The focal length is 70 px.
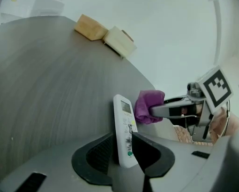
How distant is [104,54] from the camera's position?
0.288 m

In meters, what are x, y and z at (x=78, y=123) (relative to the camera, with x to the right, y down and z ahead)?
(-0.054, 0.035, 0.081)

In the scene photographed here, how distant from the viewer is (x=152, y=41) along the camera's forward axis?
1.667ft

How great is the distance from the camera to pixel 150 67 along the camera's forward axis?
28.81 inches

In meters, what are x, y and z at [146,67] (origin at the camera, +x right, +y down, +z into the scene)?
(0.292, -0.316, 0.716)

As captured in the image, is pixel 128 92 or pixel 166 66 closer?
pixel 128 92

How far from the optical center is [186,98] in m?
0.128

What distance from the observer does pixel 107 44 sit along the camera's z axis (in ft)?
1.329

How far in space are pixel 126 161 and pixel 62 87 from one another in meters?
0.147

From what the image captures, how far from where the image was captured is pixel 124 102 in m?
0.140

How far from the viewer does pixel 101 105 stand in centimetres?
12.7

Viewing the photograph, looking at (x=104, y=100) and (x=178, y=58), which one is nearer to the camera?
(x=104, y=100)

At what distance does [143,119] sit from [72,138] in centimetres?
15.7

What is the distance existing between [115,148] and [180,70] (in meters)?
1.200

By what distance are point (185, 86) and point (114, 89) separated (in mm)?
1634

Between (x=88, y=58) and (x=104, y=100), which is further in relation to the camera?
(x=88, y=58)

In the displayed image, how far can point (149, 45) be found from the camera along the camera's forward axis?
0.535 m
